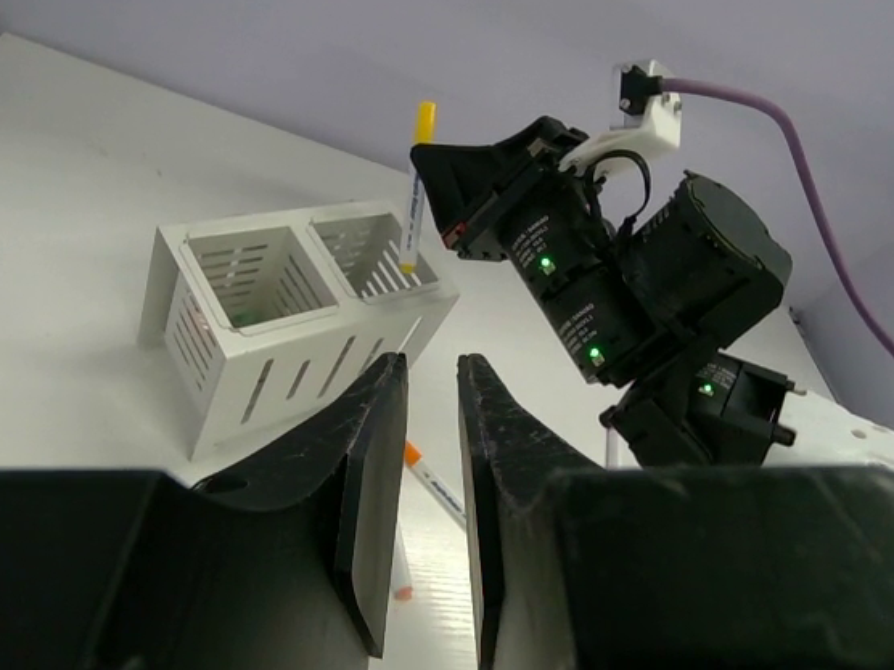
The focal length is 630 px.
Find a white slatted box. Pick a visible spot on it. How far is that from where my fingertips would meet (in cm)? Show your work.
Where the fingertips would meet: pixel (430, 363), depth ≈ 14.9 cm
White slatted box: pixel (315, 278), depth ≈ 43.9 cm
Forward = object depth − fingertip depth = 43.9 − 14.9 = 29.0 cm
Right of the fingertips ≈ -9.1 cm
Down from the fingertips ≈ -2.8 cm
Distance = √(forward² + right² + down²) = √(29.0² + (-9.1)² + (-2.8)²) = 30.5 cm
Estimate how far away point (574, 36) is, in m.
0.688
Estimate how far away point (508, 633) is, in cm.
6.2
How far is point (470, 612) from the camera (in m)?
0.452
